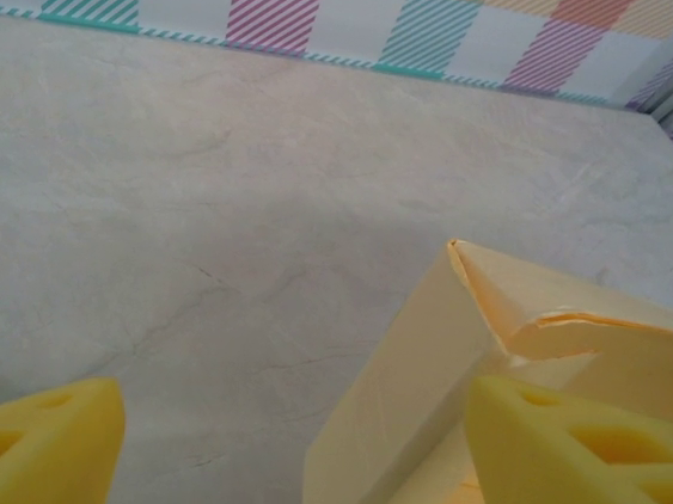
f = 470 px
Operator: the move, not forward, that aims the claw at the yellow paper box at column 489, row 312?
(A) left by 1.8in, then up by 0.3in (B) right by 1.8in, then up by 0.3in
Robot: B
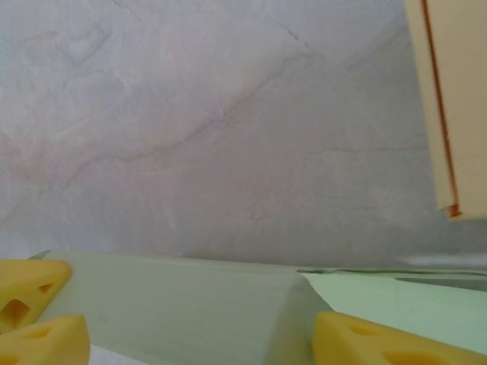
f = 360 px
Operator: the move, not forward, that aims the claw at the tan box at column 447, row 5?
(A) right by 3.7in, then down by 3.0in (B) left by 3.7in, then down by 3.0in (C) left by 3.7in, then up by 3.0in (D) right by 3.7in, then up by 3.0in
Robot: D
